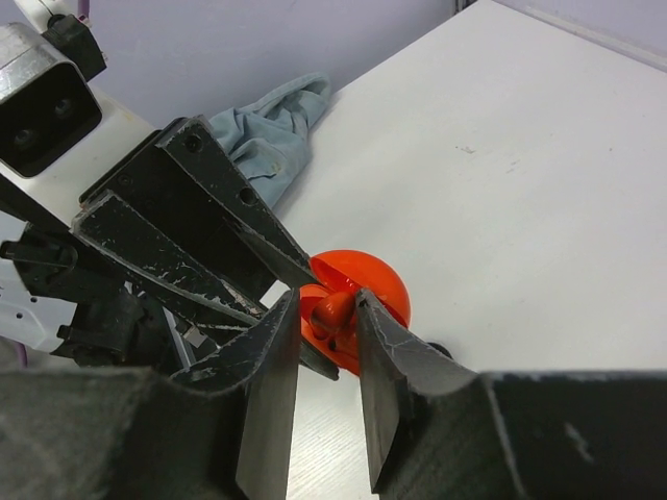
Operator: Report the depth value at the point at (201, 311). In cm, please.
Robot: About 18 centimetres from the camera.
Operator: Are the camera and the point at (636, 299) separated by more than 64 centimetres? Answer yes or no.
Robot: no
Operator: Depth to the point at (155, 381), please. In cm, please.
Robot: It's 3 centimetres away.
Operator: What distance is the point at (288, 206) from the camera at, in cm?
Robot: It's 61 centimetres away.
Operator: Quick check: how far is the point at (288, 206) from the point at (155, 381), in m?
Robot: 0.58 metres or so.
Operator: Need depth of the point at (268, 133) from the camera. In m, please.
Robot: 0.63 metres from the camera.
